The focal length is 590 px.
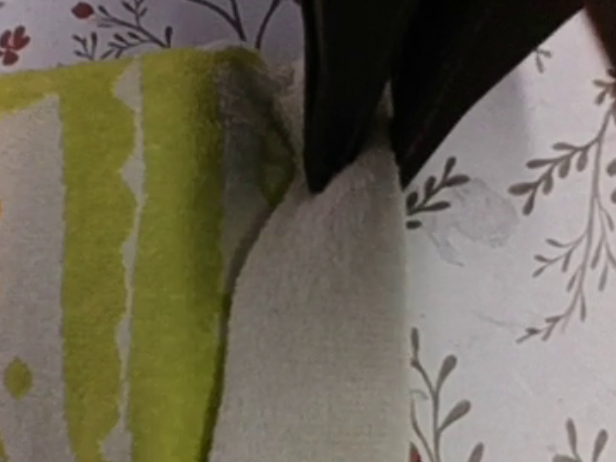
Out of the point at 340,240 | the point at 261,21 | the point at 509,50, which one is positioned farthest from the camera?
the point at 261,21

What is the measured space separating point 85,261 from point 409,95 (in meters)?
0.083

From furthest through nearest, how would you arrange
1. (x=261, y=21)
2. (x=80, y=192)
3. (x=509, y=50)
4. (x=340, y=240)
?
(x=261, y=21), (x=80, y=192), (x=340, y=240), (x=509, y=50)

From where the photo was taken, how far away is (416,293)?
0.137m

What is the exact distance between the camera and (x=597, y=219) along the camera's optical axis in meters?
0.137

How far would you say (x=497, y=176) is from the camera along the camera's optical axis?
0.144m

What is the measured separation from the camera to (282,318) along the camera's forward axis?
11.8cm

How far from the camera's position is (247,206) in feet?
0.436

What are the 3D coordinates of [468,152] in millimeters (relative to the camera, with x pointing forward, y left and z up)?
(147, -41, 20)

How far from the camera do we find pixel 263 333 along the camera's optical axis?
0.390ft

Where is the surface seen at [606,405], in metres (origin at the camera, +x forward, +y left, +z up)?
(0.122, -0.071, -0.040)

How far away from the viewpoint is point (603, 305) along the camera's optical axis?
0.130 metres

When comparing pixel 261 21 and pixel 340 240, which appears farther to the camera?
pixel 261 21

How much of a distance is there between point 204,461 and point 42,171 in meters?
0.083

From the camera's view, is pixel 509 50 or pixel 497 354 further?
pixel 497 354

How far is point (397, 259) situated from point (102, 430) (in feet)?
0.248

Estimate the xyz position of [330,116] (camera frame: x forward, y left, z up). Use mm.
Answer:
(108, -4, 21)

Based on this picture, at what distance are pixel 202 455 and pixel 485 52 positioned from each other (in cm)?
9.9

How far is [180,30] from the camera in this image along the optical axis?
17.2 cm

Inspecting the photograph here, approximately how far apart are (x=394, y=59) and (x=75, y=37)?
0.127m

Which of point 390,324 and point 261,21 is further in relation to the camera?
point 261,21

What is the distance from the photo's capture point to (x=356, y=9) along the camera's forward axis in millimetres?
89

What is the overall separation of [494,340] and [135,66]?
114mm
